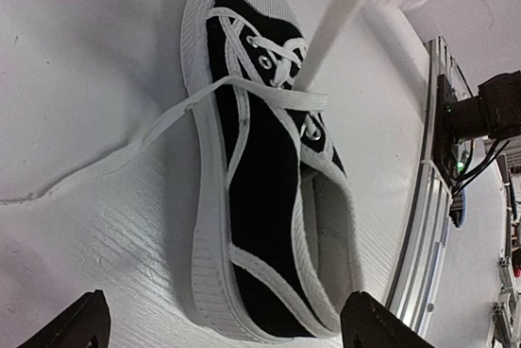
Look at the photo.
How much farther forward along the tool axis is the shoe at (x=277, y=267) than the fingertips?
2.9 cm
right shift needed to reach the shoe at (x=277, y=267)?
Yep
